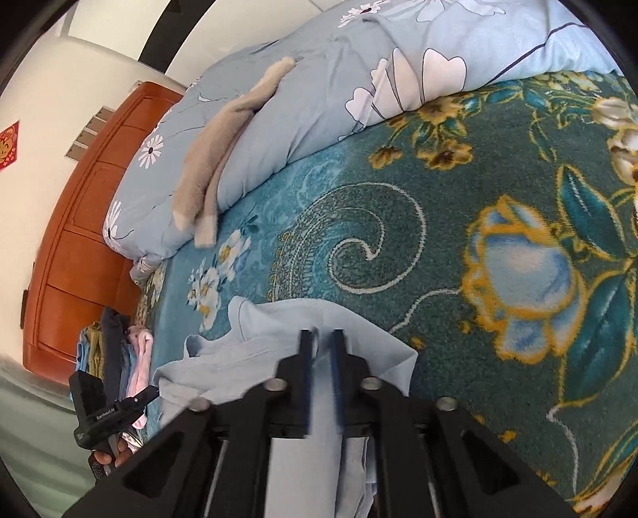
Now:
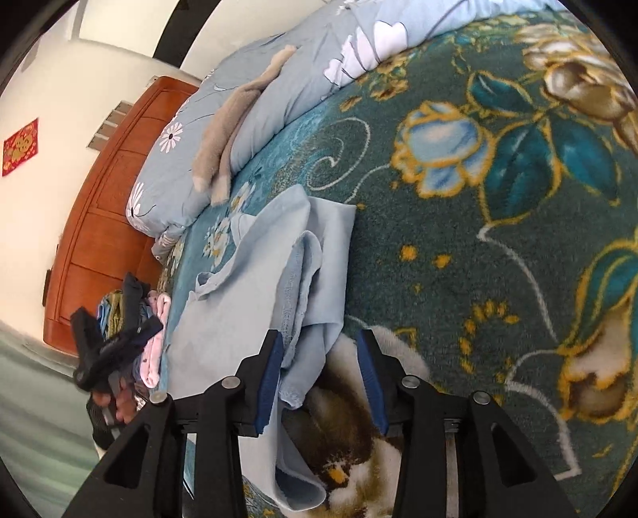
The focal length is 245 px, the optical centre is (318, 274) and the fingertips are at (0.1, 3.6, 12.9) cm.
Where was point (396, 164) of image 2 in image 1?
[469, 295]
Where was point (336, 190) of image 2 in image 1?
[379, 304]
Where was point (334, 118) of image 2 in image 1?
[363, 177]
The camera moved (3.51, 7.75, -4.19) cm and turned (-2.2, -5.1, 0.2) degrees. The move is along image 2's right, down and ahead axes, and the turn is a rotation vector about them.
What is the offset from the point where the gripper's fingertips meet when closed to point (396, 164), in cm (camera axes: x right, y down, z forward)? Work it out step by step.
Same point in image 1: (469, 295)
Lens distortion: too large to triangulate
Estimated depth ≈ 14.2 cm
Right of the camera ≈ 5.1 cm
Down from the camera ≈ -7.1 cm
Offset = (right, down, depth) - fingertips = (5.1, -7.1, 14.2) - (0.1, 3.6, 12.9) = (5.0, -10.7, 1.3) cm
Would closing now pinch that exact spot? no
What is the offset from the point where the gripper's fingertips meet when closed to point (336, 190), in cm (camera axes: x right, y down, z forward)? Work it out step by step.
Same point in image 1: (379, 304)
Lens distortion: small
With the camera's turn undone = (379, 304) rotated by (2.2, 5.1, -0.2) degrees = (403, 295)
Parallax in y = 295 - 190 = 105 px
Pixels from centre = 295 - 274 = 21 px
Depth = (focal length · move down - pixels from centre · move ahead) / parallax = (245 · 7.75 - 21 · (-4.19)) / 105 = (1898.75 - (-87.99)) / 105 = 1986.74 / 105 = 18.9 cm
Right of the camera ≈ 1.5 cm
Down from the camera ≈ -6.8 cm
Offset = (right, down, depth) - fingertips = (1.5, -6.8, 18.9) - (0.1, 3.6, 12.9) = (1.4, -10.4, 6.0) cm
Would closing now pinch that exact spot? no
